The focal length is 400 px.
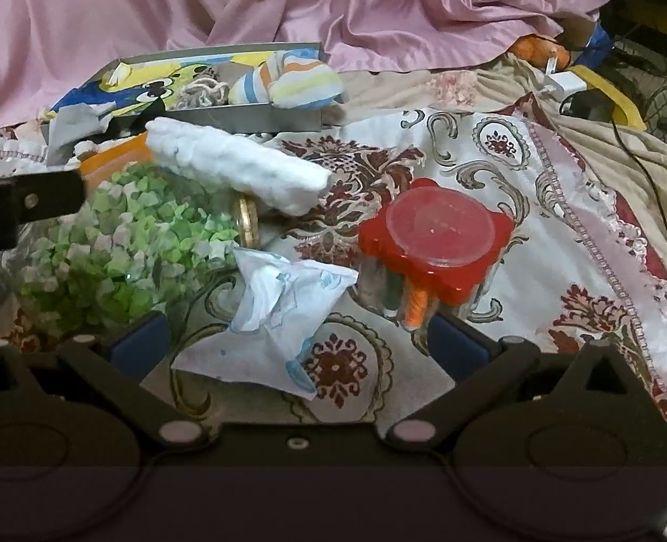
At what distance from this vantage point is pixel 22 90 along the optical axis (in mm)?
486

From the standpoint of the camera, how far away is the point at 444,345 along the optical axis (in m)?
0.117

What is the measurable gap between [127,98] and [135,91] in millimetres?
27

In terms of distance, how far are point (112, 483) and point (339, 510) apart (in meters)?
0.031

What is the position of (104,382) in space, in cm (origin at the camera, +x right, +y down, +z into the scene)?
(-4.5, 2.3, 6.9)

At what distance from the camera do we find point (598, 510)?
3.9 centimetres

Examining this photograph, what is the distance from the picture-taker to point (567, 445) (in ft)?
0.171

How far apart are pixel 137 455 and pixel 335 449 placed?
30mm

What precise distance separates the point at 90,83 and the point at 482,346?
0.738 metres

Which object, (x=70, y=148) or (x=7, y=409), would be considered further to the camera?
(x=70, y=148)

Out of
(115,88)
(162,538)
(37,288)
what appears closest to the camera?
(162,538)

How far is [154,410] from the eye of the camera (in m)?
0.063

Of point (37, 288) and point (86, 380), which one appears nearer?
point (86, 380)

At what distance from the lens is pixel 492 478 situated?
4.8 cm

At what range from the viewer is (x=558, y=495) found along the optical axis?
0.043 metres

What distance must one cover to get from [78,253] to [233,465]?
252mm

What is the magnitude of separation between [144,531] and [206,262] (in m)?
0.271

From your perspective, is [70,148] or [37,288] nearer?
[37,288]

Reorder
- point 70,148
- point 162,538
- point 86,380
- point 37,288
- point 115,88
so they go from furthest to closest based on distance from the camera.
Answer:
point 115,88 → point 70,148 → point 37,288 → point 86,380 → point 162,538

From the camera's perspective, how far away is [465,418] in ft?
0.211

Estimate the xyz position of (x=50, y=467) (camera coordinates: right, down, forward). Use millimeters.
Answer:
(-41, 30, 43)

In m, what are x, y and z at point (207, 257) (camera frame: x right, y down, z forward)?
(-0.096, -0.009, 0.297)

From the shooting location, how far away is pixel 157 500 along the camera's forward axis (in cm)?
4.3
